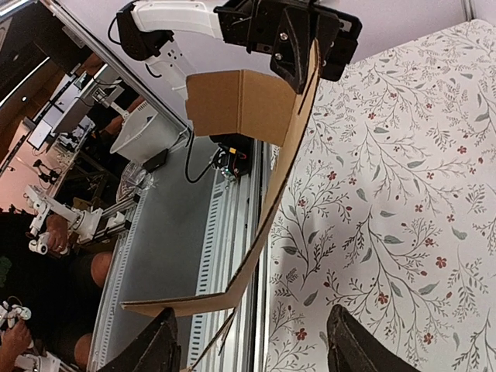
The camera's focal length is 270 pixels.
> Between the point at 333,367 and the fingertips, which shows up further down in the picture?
The point at 333,367 is further down in the picture.
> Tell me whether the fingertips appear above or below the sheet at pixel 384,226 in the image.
In the image, the fingertips are below the sheet at pixel 384,226.
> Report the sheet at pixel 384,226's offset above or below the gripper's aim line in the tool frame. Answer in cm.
Shift 12.6cm down.
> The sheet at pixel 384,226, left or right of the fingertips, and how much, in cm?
20.9cm to the right, roughly.
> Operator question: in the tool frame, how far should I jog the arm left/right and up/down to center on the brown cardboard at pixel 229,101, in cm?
Go 1.8cm to the left and 5.8cm up.
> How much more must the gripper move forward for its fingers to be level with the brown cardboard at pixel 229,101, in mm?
Roughly 184mm ahead of the tips.
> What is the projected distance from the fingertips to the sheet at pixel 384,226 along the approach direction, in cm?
The sheet at pixel 384,226 is 24.4cm ahead.
